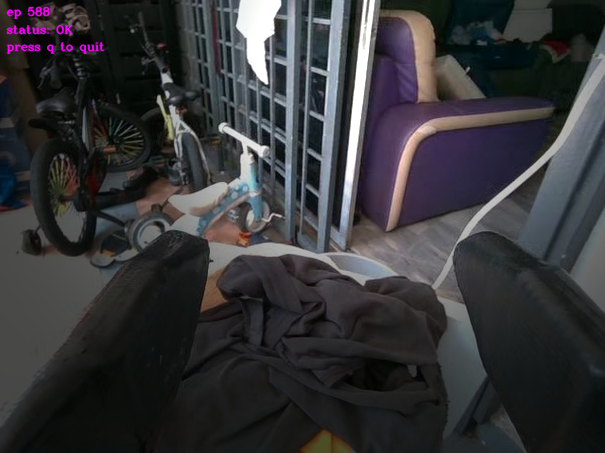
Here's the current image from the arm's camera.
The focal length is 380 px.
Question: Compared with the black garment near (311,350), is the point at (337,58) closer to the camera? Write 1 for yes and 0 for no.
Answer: 0

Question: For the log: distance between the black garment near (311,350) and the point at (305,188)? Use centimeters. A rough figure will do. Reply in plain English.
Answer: The point at (305,188) lies at a distance from the black garment near (311,350) of about 110 cm.

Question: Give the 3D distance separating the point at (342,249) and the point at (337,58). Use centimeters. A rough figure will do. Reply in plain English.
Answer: The segment joining the point at (342,249) and the point at (337,58) has a length of 67 cm.

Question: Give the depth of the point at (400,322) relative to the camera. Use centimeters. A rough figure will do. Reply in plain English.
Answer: The distance between the lens and the point at (400,322) is 31 cm.

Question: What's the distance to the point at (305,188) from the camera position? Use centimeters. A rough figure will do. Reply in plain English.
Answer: The camera is separated from the point at (305,188) by 136 cm.

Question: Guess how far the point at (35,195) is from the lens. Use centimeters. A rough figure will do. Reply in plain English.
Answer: Looking through the camera, the point at (35,195) is about 119 cm away.

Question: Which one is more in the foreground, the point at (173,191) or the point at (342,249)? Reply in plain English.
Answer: Comparing the point at (173,191) and the point at (342,249), the smaller distance from the camera belongs to the point at (342,249).

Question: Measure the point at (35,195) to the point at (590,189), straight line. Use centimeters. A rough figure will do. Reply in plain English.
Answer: The segment joining the point at (35,195) and the point at (590,189) has a length of 141 cm.

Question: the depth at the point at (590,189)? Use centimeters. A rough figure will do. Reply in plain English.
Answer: The scene depth at the point at (590,189) is 55 cm.

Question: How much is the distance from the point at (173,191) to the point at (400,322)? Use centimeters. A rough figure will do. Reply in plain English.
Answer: The point at (173,191) and the point at (400,322) are 167 cm apart.

